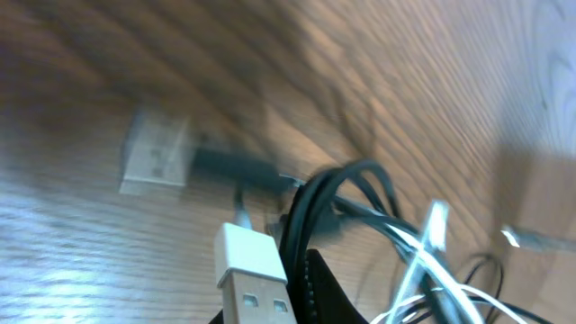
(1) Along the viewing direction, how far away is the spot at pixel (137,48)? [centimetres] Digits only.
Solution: 10.3
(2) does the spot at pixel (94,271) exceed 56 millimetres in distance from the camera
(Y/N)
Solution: Y
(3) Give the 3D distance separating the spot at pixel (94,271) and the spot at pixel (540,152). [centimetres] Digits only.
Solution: 55.9
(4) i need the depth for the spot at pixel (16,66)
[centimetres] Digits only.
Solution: 8.7
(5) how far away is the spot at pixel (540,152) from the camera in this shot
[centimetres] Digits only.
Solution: 43.5
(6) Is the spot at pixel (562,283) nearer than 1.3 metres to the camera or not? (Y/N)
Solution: Y
